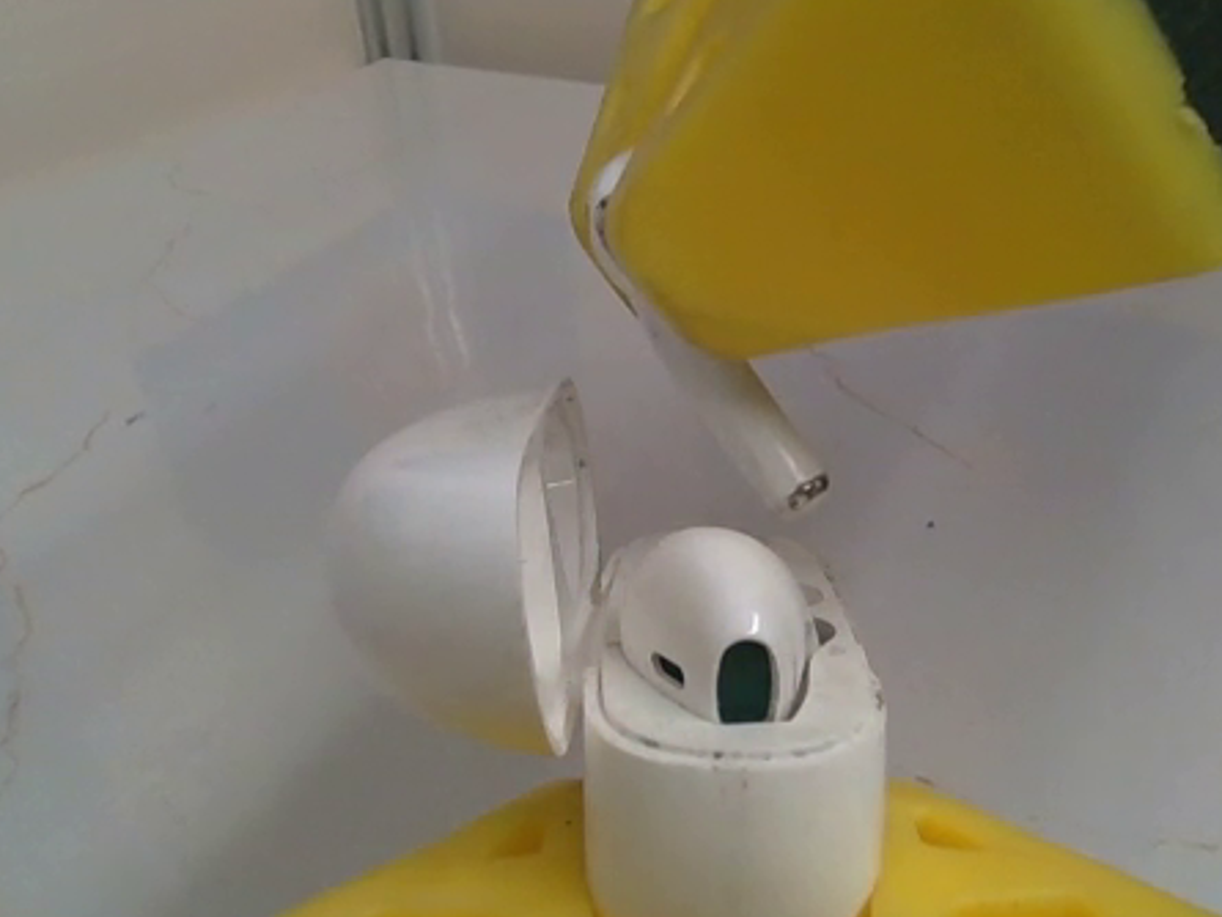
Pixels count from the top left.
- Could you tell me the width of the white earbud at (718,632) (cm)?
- 1.3 cm.
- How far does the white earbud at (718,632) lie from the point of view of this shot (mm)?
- 68 mm.
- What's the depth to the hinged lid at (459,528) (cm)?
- 6.5 cm.
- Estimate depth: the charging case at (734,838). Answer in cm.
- 6.4 cm.
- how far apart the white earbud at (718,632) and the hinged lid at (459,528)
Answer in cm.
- 1.7 cm.
